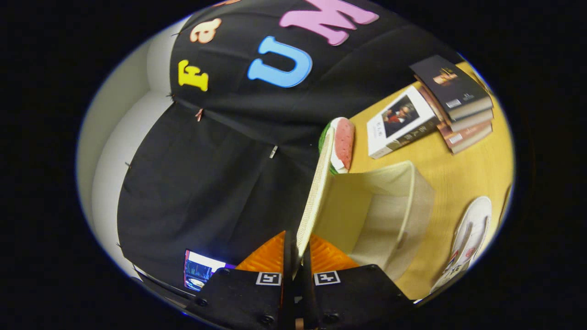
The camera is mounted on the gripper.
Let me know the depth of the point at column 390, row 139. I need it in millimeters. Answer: 372 mm
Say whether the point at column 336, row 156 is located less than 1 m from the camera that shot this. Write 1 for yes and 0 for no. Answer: 1
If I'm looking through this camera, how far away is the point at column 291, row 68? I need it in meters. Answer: 0.559 m
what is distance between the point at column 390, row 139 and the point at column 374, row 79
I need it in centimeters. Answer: 38.3 cm
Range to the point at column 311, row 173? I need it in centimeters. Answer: 121.4 cm
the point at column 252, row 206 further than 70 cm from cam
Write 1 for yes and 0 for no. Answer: 1
